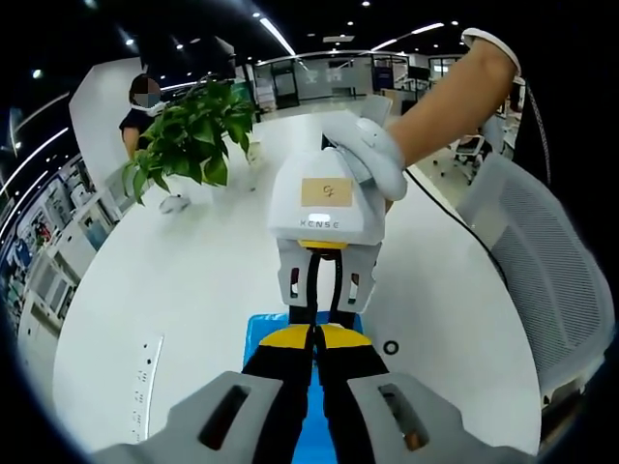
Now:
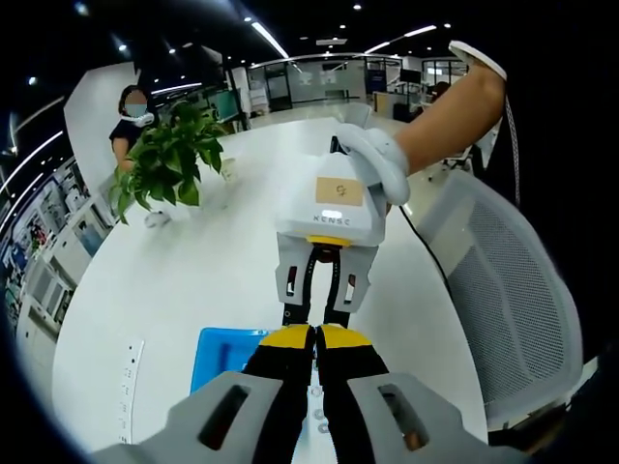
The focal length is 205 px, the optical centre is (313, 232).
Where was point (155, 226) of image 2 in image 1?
[172, 211]
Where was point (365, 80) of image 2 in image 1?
[372, 77]
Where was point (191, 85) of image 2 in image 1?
[198, 82]
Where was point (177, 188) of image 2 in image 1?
[204, 166]
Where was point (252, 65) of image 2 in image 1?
[259, 62]
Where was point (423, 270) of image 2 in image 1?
[469, 247]
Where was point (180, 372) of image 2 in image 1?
[213, 374]
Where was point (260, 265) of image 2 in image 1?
hidden
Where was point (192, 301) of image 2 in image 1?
[225, 287]
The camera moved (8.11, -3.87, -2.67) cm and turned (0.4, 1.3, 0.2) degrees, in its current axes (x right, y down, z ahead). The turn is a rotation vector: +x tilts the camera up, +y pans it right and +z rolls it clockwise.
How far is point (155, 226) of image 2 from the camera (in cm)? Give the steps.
In image 1: (172, 211)
Lens distortion: too large to triangulate
Depth by eye ≈ 55.4 cm
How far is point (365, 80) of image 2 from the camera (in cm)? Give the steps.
In image 1: (372, 77)
Lens distortion: too large to triangulate
Depth by eye ≈ 475.6 cm
